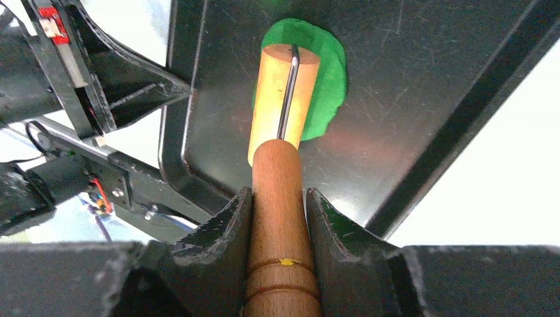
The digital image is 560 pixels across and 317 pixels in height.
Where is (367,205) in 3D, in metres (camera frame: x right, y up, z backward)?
(0.076, -0.042, -0.255)

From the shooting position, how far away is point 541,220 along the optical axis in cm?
19.9

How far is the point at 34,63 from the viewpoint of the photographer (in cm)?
17.5

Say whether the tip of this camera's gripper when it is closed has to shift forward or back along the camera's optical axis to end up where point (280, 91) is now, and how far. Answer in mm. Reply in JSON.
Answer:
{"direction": "forward", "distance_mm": 35}

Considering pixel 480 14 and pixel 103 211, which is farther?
pixel 103 211

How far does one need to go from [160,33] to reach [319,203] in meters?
0.250

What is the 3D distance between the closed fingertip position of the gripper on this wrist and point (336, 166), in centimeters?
11.4

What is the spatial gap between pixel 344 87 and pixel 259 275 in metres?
0.161

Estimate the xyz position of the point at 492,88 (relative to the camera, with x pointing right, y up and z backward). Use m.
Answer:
(0.133, 0.045, -0.179)

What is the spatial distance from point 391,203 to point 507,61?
129 millimetres

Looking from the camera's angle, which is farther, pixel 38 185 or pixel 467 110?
pixel 38 185

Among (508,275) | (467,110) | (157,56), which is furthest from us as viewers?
(157,56)

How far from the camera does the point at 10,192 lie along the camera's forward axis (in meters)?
0.337

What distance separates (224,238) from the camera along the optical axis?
83 mm

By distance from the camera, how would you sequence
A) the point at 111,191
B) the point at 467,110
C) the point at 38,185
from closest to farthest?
1. the point at 467,110
2. the point at 38,185
3. the point at 111,191

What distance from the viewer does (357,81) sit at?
213mm

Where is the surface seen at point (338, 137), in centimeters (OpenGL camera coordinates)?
(4.7, 1.8, -24.0)

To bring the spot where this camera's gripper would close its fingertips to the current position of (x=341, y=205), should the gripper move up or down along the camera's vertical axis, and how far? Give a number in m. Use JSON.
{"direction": "down", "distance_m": 0.026}

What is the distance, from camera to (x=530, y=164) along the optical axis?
0.614 feet

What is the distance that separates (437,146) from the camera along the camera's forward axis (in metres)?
0.208

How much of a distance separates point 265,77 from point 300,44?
50mm

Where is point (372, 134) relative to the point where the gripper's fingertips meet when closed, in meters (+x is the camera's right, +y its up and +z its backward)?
(0.072, 0.037, -0.077)

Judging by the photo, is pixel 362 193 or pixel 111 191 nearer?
pixel 362 193

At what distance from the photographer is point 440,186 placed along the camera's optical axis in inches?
8.65

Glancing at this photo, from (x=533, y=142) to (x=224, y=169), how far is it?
0.263 m

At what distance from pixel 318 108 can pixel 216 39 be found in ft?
0.363

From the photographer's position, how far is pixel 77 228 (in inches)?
21.74
